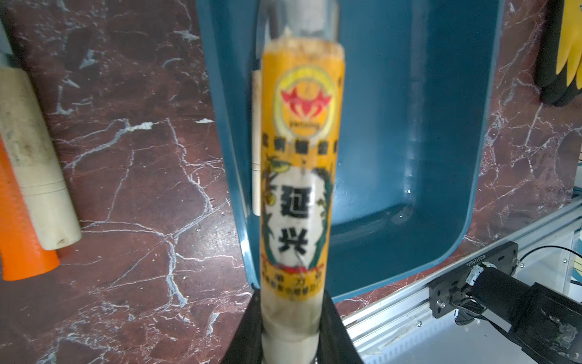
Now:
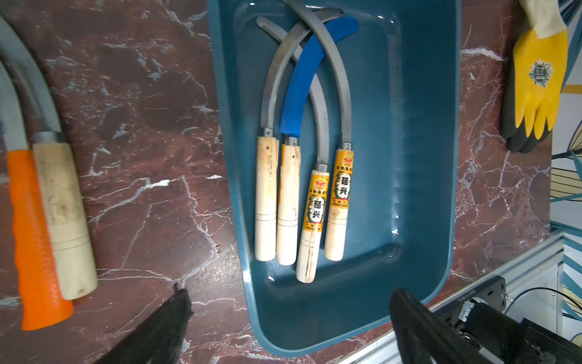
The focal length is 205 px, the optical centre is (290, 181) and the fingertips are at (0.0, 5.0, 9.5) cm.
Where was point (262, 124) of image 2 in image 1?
[257, 55]
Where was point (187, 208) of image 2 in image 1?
[175, 156]
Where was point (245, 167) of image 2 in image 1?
[238, 109]
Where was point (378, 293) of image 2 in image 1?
[384, 255]
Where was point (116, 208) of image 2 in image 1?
[93, 154]
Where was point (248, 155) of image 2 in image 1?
[242, 95]
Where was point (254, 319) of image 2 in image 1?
[250, 274]
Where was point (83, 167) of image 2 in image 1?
[48, 103]
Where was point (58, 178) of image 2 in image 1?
[15, 111]
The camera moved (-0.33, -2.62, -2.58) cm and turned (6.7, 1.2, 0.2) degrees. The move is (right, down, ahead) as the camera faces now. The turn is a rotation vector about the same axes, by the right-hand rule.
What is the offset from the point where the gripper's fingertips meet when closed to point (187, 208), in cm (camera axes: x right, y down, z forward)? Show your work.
Match in image 1: (175, 156)
Lens distortion: small, but non-square pixels can throw off triangulation
Estimated depth ≈ 22.0 cm
Right of the camera ≈ -11.1 cm
Down from the camera ≈ 2.7 cm
Offset = (right, down, depth) − fingertips = (-11.1, 2.7, 22.0) − (0.0, 5.0, 9.5) = (-11.1, -2.3, 12.5) cm
Between the fingers? no
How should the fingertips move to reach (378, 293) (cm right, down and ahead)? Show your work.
Match in image 1: (384, 255)
Lens distortion: small, but non-square pixels can throw off triangulation
Estimated depth ≈ 25.7 cm
Right of the camera ≈ 11.0 cm
Down from the camera ≈ 13.2 cm
Offset = (right, down, depth) − fingertips = (11.0, 13.2, 25.7) − (0.0, 5.0, 9.5) = (11.0, 8.2, 16.2) cm
Between the fingers? no
